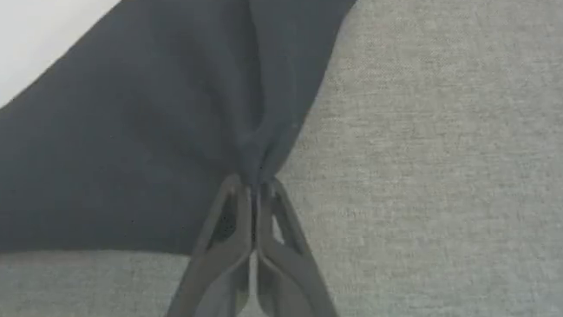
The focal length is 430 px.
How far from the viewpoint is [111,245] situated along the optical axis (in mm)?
150

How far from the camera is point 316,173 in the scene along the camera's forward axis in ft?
0.532

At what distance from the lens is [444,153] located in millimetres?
167

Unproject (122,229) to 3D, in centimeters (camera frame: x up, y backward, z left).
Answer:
(-2.6, -15.0, 5.7)

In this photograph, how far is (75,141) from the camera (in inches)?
6.11

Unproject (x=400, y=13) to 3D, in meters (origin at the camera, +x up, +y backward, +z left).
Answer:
(0.063, -0.191, -0.051)

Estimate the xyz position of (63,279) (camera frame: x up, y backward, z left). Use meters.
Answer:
(-0.043, -0.146, 0.078)

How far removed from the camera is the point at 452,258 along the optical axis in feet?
0.510

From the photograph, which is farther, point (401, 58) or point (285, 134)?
point (401, 58)

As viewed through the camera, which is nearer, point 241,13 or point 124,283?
point 124,283

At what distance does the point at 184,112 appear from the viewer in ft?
0.517

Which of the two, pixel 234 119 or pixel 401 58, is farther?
pixel 401 58

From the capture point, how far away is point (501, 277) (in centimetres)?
15.5

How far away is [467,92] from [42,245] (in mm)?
173

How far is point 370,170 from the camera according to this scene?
0.537ft

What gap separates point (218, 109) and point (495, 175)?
0.344 ft

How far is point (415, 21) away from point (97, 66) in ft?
0.442

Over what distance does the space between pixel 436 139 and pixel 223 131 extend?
0.081m

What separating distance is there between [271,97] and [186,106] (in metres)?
0.033

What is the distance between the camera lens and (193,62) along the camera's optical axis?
0.162m
